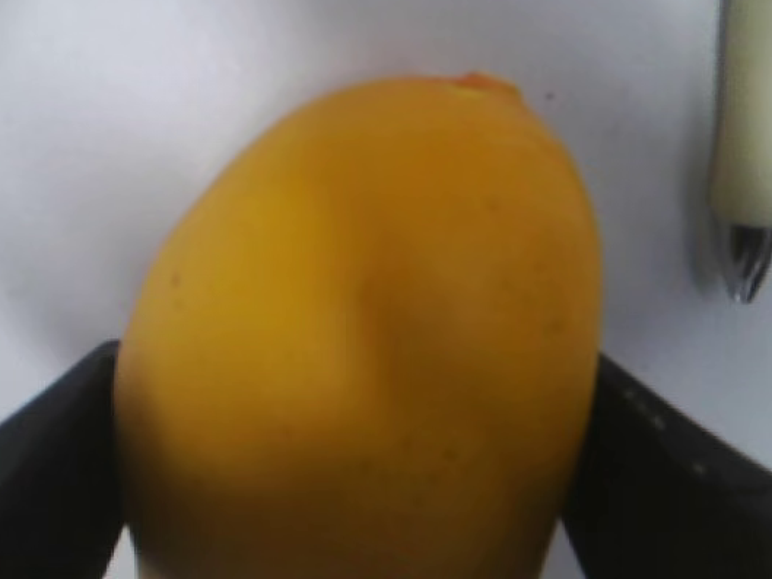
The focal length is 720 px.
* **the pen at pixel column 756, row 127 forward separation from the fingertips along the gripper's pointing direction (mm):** 11
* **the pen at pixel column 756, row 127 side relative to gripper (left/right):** right
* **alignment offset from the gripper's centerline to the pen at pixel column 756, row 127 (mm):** right: 64, up: 46
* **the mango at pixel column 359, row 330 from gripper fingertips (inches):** 2
